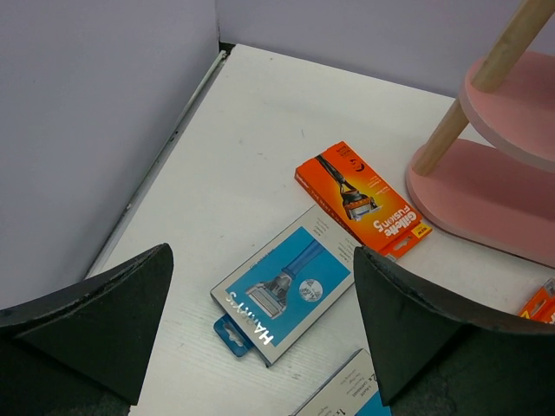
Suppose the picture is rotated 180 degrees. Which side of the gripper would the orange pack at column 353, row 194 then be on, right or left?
left
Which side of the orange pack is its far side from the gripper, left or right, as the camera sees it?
right
